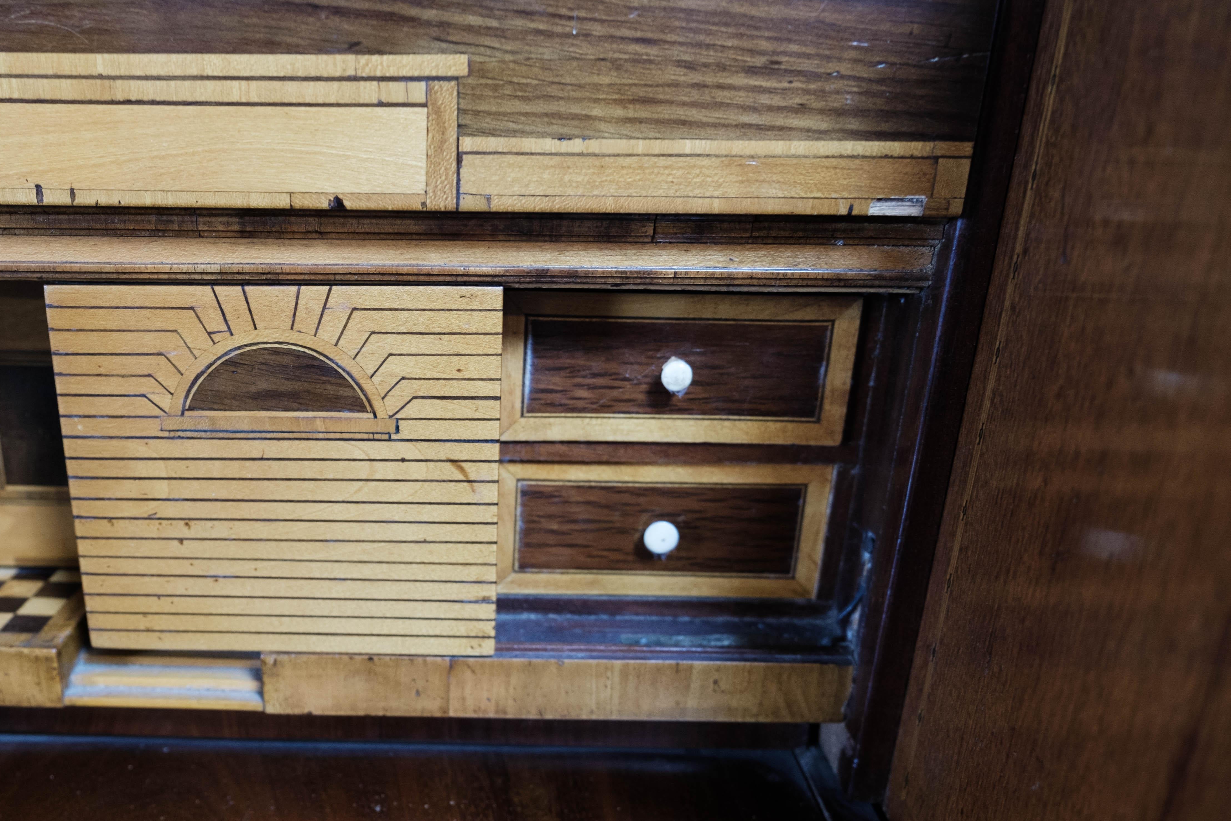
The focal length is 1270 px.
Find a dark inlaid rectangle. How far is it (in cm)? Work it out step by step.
Position in the image: (696, 341)
Edges: (527, 365), (824, 369)
Span in pixels = sqrt((824 - 527)^2 + (369 - 365)^2) = 297 px
Real span: about 11.2 cm
Depth = focal length * real span / span in pixels = 1270 * 11.2 / 297 = 47.9 cm
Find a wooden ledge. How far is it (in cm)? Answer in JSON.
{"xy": [268, 680], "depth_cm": 50.0}
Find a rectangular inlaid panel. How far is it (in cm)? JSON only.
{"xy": [115, 129], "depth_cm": 41.5}
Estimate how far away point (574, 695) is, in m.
0.503
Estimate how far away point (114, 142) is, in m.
0.416
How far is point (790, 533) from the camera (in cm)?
50.4
